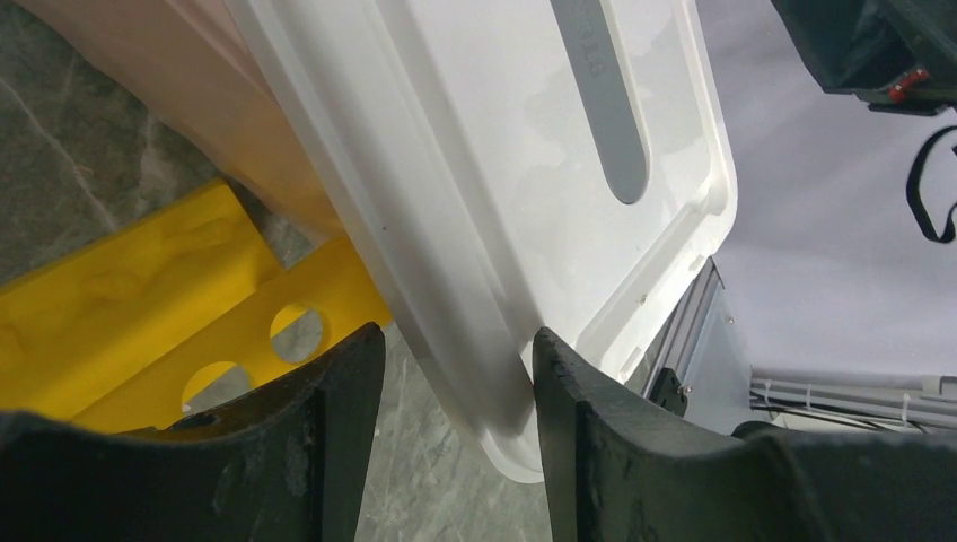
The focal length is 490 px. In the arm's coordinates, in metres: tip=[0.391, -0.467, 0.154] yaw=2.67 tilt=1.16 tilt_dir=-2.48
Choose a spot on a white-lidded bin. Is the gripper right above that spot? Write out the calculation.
White-lidded bin: at (423, 85)
Going straight down, the gripper lands at: (457, 331)
Gap right in the image: about -0.029 m
Gap up in the image: about 0.061 m
Image right, in the arm's axes = (cos(yaw), sin(yaw)) = (cos(2.67), sin(2.67)) = (-0.891, 0.454)
Image up, in the arm's axes = (-sin(yaw), cos(yaw)) = (-0.454, -0.891)
Move = gap right * image right + gap up * image up = -0.029 * (-0.891, 0.454) + 0.061 * (-0.454, -0.891) = (-0.002, -0.068) m
New position = tip + move = (0.391, -0.467) + (-0.002, -0.068) = (0.389, -0.535) m
Length of the move = sqrt((-0.002)^2 + (-0.068)^2) = 0.068 m
Lined up (within 0.02 m)? 0.068 >= 0.02, so no
